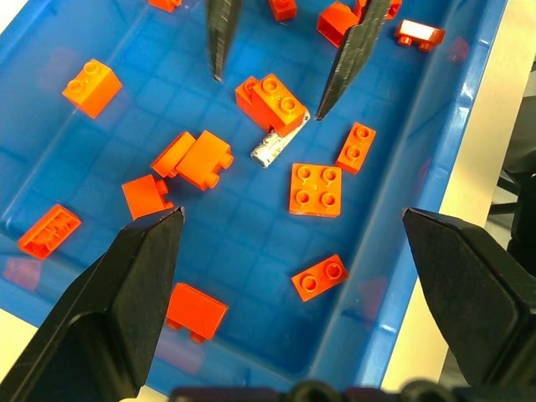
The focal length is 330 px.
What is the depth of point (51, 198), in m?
0.20
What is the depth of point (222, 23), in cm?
16.6
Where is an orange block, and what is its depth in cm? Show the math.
Position in the image: (45, 236)
Edges: (37, 222), (59, 244)
Size in the image = √((59 - 37)² + (244 - 222)²) = 31 px
True size ≈ 1.8 cm
Depth = focal length · true size / size in the image = 330 · 1.8 / 31 = 19.2 cm
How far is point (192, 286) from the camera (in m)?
0.19
